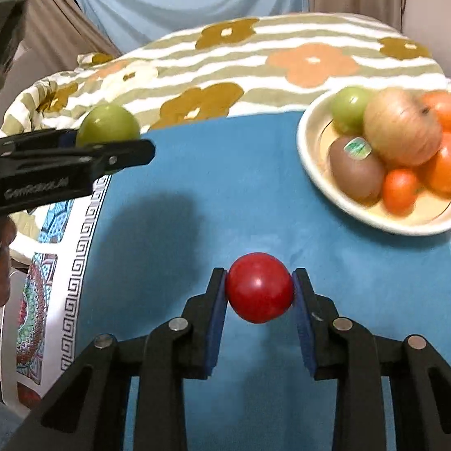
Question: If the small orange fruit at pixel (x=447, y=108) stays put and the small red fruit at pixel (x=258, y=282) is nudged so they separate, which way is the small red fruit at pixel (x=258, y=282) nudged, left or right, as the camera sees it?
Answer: left

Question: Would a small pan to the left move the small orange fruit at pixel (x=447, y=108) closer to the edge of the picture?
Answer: yes

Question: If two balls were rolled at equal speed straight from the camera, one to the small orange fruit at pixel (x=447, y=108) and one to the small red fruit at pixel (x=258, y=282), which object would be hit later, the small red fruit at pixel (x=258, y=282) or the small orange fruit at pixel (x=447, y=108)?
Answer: the small orange fruit

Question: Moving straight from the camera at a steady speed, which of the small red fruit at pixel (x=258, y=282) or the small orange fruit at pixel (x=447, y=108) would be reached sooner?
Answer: the small red fruit

